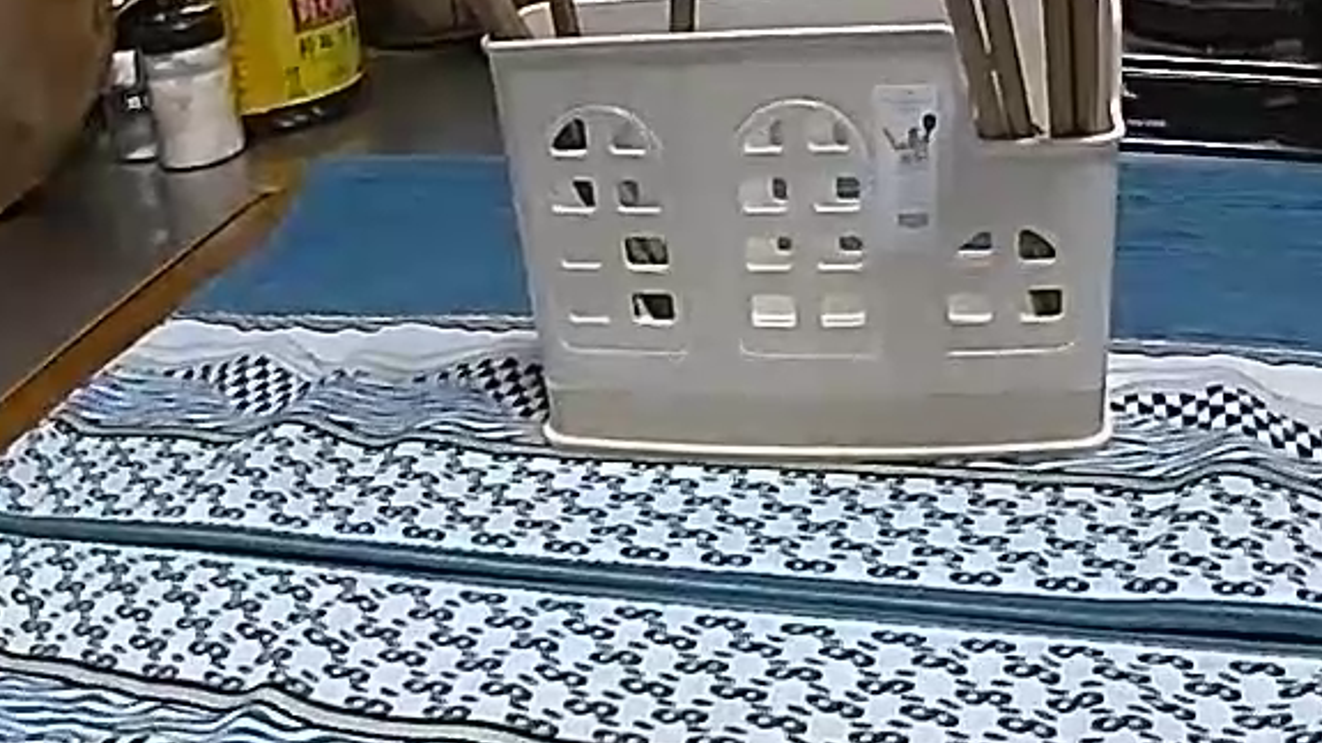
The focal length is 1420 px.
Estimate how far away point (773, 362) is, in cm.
45.2
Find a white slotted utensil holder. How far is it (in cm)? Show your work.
Position in the image: (759, 272)
Endpoints: (523, 231), (1114, 214)
Apparent size = sqrt((1114 - 523)^2 + (231 - 214)^2) = 591 px
True size ≈ 18.6 cm
Distance from the camera = focal length * true size / apparent size = 1420 * 18.6 / 591 = 44.7 cm
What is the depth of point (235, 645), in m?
0.41
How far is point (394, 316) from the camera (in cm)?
59.9
